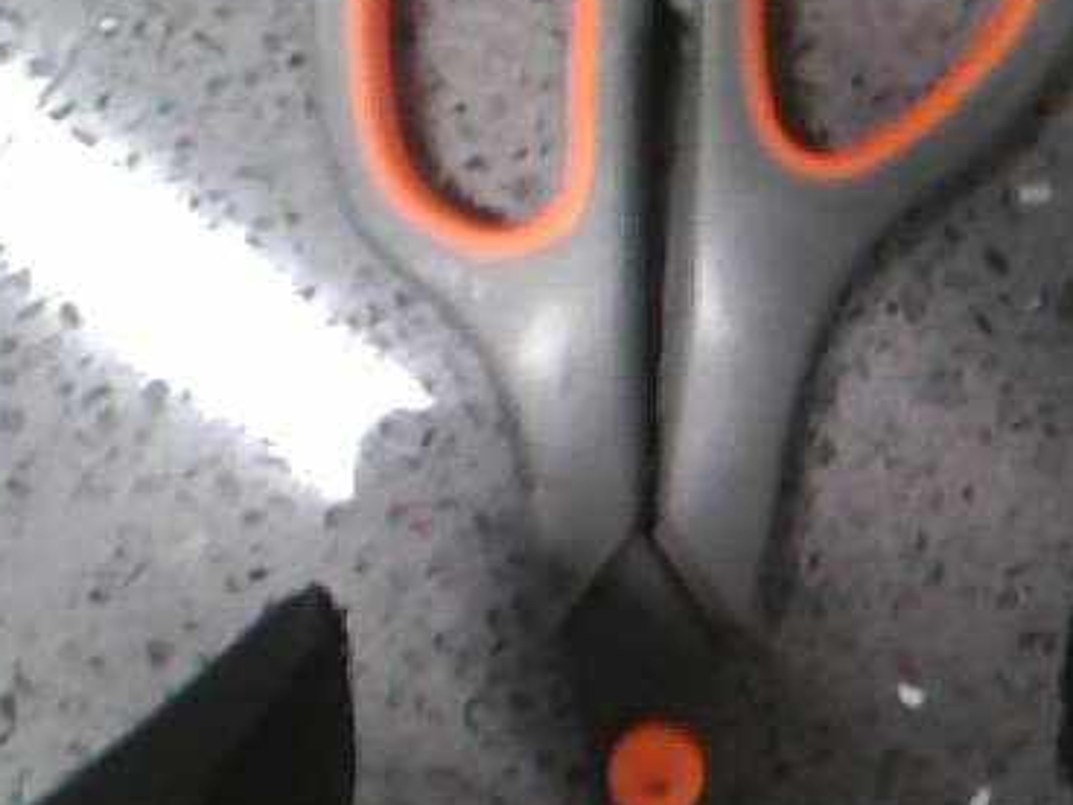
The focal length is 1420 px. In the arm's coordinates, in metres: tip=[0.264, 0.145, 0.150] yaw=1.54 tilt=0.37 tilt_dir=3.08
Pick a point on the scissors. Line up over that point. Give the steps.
Scissors: pixel (642, 316)
Where the gripper would land: (724, 611)
Gap right in the picture ≈ -0.007 m
Gap up in the picture ≈ 0.031 m
Picture right, in the arm's axes = (cos(yaw), sin(yaw)) = (cos(1.54), sin(1.54)) = (0.031, 1.000)
Picture up, in the arm's axes = (-sin(yaw), cos(yaw)) = (-1.000, 0.031)
Move = gap right * picture right + gap up * picture up = -0.007 * (0.031, 1.000) + 0.031 * (-1.000, 0.031) = (-0.031, -0.006) m
Goal = tip + move = (0.264, 0.145) + (-0.031, -0.006) = (0.233, 0.139) m
Length of the move = sqrt((-0.031)^2 + (-0.006)^2) = 0.032 m
Lined up before moving (within 0.02 m)? 0.032 >= 0.02, so no
